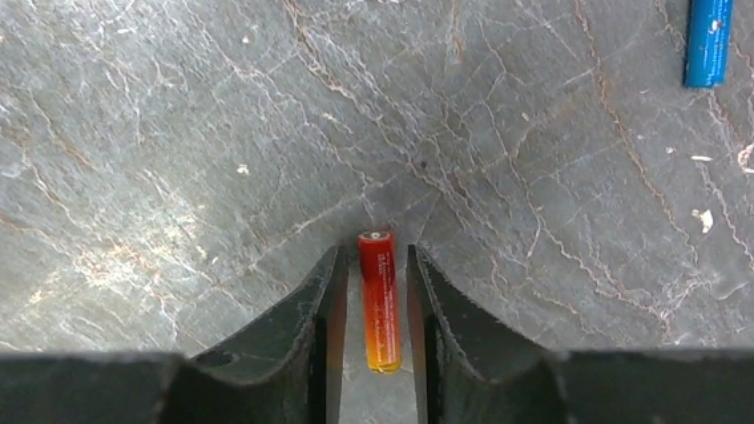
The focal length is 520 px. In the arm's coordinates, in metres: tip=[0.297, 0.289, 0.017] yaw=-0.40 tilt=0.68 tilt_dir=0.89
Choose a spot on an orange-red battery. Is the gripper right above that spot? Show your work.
Orange-red battery: pixel (378, 298)
Where the gripper would land: (374, 257)
Gap right in the picture ≈ 0.001 m
Gap up in the picture ≈ -0.012 m
Picture right, in the arm's axes = (cos(yaw), sin(yaw)) = (cos(-0.40), sin(-0.40)) = (0.921, -0.389)
Picture up, in the arm's axes = (-sin(yaw), cos(yaw)) = (0.389, 0.921)
Move = gap right × picture right + gap up × picture up = 0.001 × (0.921, -0.389) + (-0.012) × (0.389, 0.921) = (-0.004, -0.011) m
Goal = tip + move = (0.297, 0.289) + (-0.004, -0.011) = (0.293, 0.278) m
Distance to move = √((-0.004)² + (-0.011)²) = 0.012 m
Lined up (within 0.02 m)? 0.012 < 0.02, so yes
